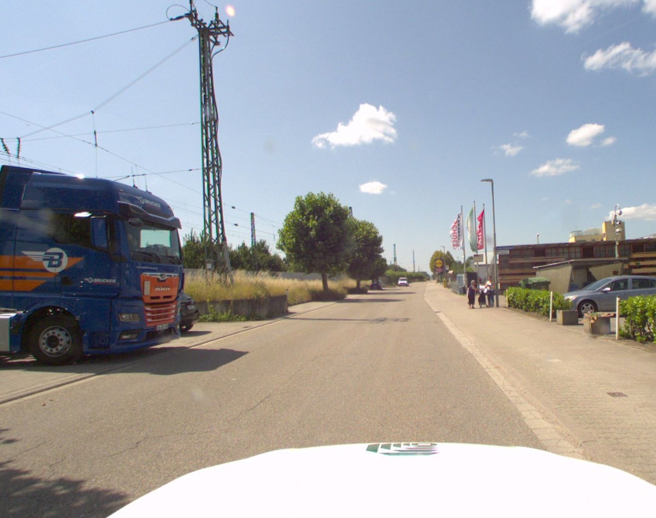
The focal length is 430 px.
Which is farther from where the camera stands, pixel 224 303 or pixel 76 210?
pixel 224 303

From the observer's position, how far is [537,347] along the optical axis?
8.61 meters

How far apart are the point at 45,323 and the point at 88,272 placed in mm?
1288

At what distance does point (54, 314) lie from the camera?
9951mm

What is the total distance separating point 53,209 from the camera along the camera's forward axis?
939cm

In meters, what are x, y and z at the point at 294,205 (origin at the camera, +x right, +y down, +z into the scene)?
(-2.43, -4.30, 37.02)

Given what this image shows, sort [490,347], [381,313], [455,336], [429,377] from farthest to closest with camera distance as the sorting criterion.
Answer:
1. [381,313]
2. [455,336]
3. [490,347]
4. [429,377]

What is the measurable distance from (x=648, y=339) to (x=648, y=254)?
4729 centimetres

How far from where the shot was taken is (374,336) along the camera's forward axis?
12.0 metres

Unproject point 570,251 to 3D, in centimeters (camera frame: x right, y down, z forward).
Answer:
(2952, -96, 4888)

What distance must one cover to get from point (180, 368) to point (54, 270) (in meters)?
3.15

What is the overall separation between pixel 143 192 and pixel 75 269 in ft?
7.11

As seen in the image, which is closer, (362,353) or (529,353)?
(529,353)

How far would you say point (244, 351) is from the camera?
1042cm

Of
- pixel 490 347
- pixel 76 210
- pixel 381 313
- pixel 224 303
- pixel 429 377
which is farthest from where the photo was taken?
pixel 381 313

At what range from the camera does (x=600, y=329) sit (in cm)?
1013

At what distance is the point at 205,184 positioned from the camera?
22.0m

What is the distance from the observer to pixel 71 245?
935cm

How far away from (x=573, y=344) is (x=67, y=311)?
10.2 meters

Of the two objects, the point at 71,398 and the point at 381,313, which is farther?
the point at 381,313

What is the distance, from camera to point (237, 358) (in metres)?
9.43

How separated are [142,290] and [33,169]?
3094 millimetres

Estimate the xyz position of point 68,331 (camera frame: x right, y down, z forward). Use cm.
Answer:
(-494, 143, 936)
